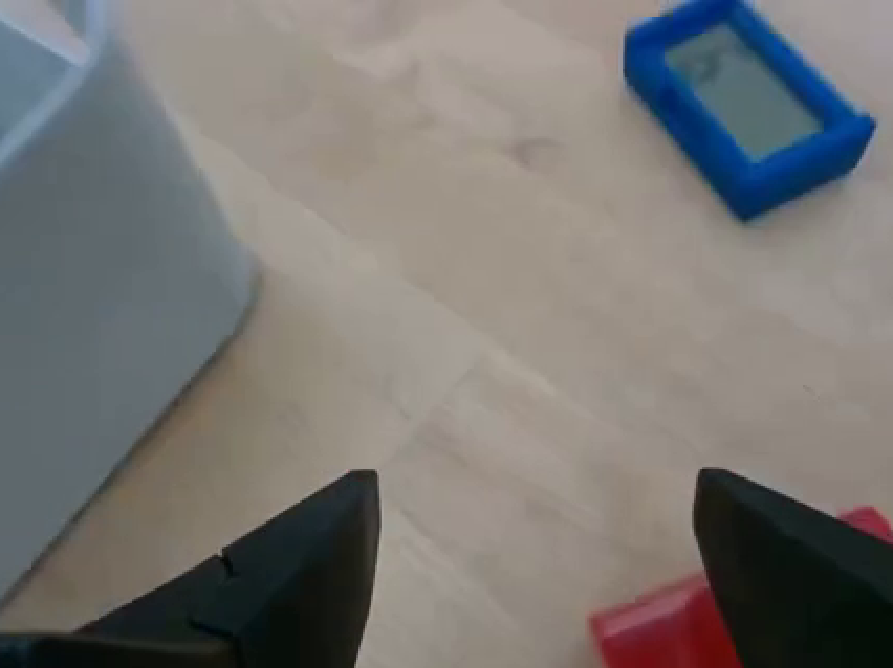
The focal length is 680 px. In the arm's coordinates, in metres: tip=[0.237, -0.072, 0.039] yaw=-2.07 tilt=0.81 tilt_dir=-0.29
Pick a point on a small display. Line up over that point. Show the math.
Small display: at (764, 114)
Where the gripper would land: (559, 547)
Gap right in the picture ~ 0.056 m
Gap up in the picture ~ 0.104 m
Picture right, in the arm's axes = (cos(yaw), sin(yaw)) = (cos(-2.07), sin(-2.07)) = (-0.479, -0.878)
Picture up, in the arm's axes = (-sin(yaw), cos(yaw)) = (0.878, -0.479)
Move = gap right * picture right + gap up * picture up = 0.056 * (-0.479, -0.878) + 0.104 * (0.878, -0.479) = (0.064, -0.099) m
New position = tip + move = (0.237, -0.072) + (0.064, -0.099) = (0.301, -0.171) m
Distance to move = sqrt(0.064**2 + (-0.099)**2) = 0.118 m
Lined up before moving (within 0.02 m)? 0.118 >= 0.02, so no
